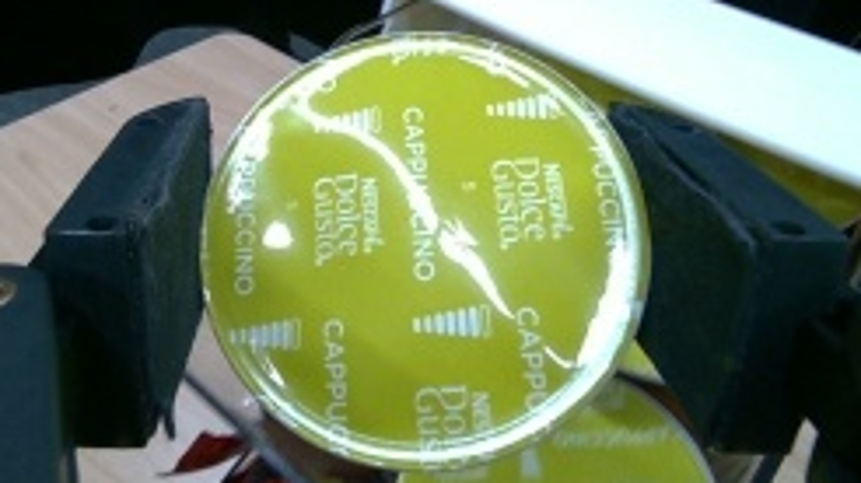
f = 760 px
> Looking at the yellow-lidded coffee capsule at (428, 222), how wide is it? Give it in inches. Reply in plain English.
In reality, the yellow-lidded coffee capsule at (428, 222) is 1.8 inches wide.
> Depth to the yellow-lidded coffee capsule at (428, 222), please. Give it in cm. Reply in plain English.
In camera coordinates, the yellow-lidded coffee capsule at (428, 222) has a depth of 7.7 centimeters.
